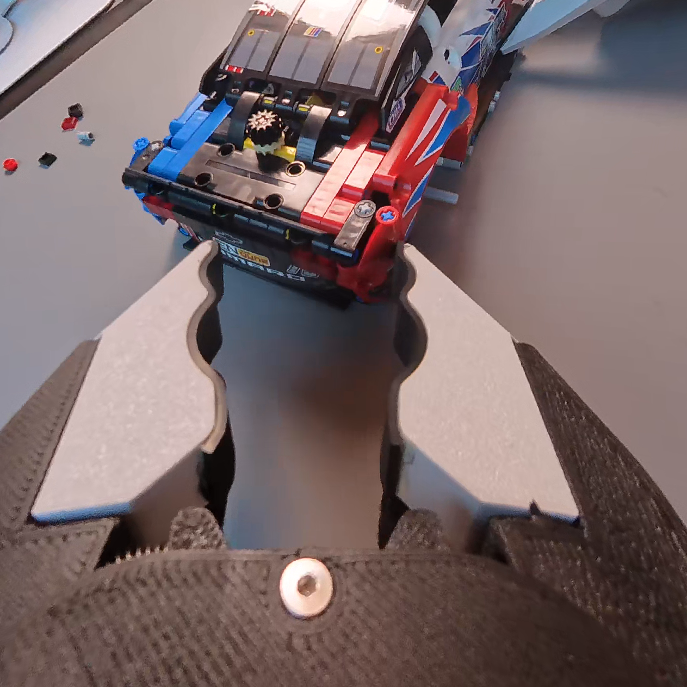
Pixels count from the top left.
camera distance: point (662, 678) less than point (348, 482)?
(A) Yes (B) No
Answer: A
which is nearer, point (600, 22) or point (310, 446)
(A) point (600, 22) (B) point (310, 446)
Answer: B
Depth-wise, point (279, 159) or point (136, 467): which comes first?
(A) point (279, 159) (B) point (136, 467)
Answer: B
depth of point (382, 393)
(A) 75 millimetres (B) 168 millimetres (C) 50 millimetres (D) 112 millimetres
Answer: B
